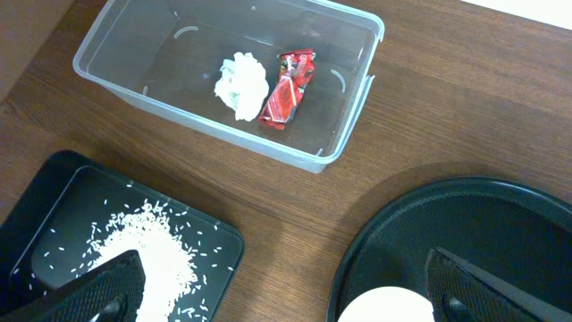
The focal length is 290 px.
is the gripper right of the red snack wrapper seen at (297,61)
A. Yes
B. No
B.
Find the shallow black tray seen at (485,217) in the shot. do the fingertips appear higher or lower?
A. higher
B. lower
B.
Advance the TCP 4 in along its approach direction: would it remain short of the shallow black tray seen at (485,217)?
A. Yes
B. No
A.
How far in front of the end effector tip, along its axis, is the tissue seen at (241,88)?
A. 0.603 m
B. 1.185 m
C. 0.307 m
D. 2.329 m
C.
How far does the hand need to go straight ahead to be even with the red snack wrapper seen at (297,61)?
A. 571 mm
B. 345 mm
B.
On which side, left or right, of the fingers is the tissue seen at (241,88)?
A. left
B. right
A.
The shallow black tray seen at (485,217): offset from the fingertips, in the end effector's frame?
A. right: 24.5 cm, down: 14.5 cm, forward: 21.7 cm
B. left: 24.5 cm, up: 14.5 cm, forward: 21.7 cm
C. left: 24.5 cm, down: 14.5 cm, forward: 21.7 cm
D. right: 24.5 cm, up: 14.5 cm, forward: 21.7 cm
A.
